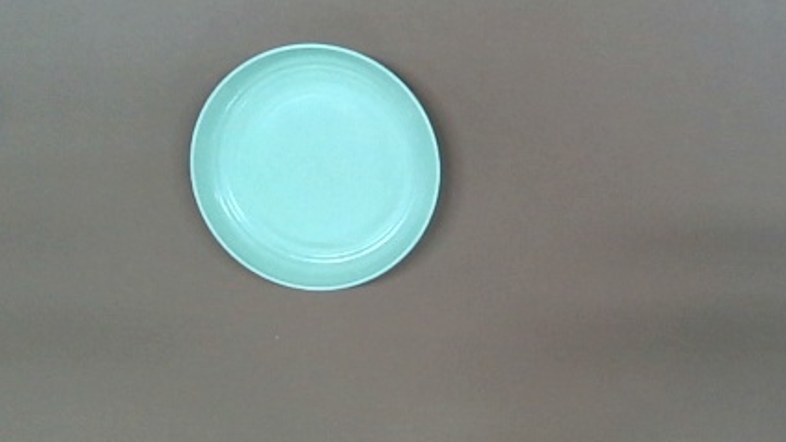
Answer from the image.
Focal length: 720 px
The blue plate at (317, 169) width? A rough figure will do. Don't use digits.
One hundred ninety-nine millimetres.
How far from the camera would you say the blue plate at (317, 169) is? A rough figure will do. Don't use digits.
Five hundred eighty-nine millimetres.
